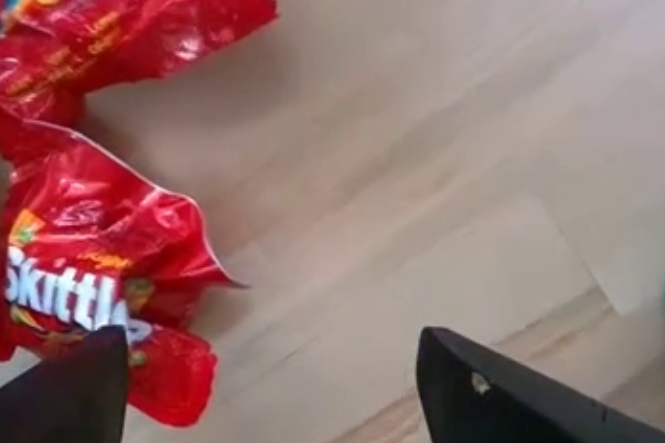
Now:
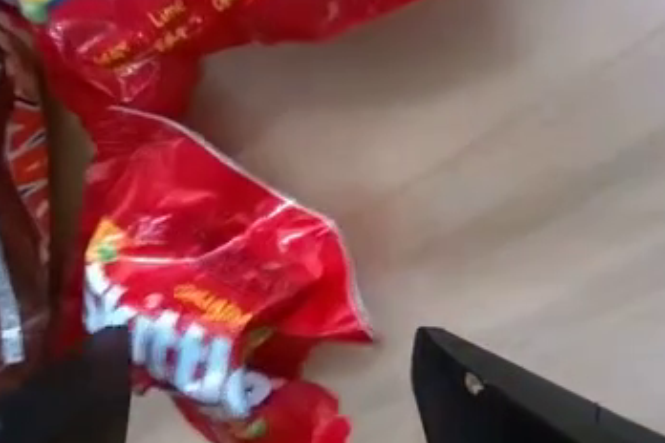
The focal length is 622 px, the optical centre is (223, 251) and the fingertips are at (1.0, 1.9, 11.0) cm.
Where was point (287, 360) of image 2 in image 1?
[162, 312]
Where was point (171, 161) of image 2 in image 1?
[75, 161]
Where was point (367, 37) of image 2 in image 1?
[201, 79]
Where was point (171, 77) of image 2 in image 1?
[63, 105]
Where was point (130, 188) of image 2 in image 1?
[44, 185]
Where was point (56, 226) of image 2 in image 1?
out of view
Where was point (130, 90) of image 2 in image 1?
[32, 114]
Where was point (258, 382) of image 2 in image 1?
[142, 325]
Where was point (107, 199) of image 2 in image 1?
[25, 195]
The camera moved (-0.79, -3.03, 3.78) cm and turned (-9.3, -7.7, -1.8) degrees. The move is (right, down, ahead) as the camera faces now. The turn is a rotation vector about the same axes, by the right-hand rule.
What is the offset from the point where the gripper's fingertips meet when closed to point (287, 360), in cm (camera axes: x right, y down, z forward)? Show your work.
In image 1: (162, 312)
Lens distortion: small
With the camera's turn undone = (162, 312) rotated by (9.3, 7.7, 1.8) degrees = (246, 210)
Shift in y = 210 − 360 = -150 px
Pixels from centre = 210 − 251 = -41 px
Depth = (focal length × move down − pixels from centre × move ahead) / shift = (622 × (-3.03) − (-41) × 3.78) / (-150) = (-1884.66 − (-154.98)) / (-150) = -1729.68 / (-150) = 11.5 cm
Right of the camera = (x − centre x) × depth / focal length = (287 − 223) × 11.5 / 622 = 1.2 cm
Down from the camera = (y − centre y) × depth / focal length = (360 − 251) × 11.5 / 622 = 2.0 cm
From the fingertips = (right, down, depth) − fingertips = (1.2, 2.0, 11.5) − (1.0, 1.9, 11.0) = (0.2, 0.1, 0.5) cm
Between the fingers? yes
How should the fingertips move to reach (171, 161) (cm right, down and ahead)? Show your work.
In image 1: (75, 161)
Lens distortion: small
With the camera's turn undone = (75, 161) rotated by (9.3, 7.7, 1.8) degrees = (162, 54)
Shift in y = 54 − 161 = -107 px
Pixels from centre = 54 − 251 = -197 px
Depth = (focal length × move down − pixels from centre × move ahead) / shift = (622 × (-3.03) − (-197) × 3.78) / (-107) = (-1884.66 − (-744.66)) / (-107) = -1140 / (-107) = 10.7 cm
Right of the camera = (x − centre x) × depth / focal length = (171 − 223) × 10.7 / 622 = -0.9 cm
Down from the camera = (y − centre y) × depth / focal length = (161 − 251) × 10.7 / 622 = -1.5 cm
From the fingertips = (right, down, depth) − fingertips = (-0.9, -1.5, 10.7) − (1.0, 1.9, 11.0) = (-1.9, -3.4, -0.3) cm
Between the fingers? no
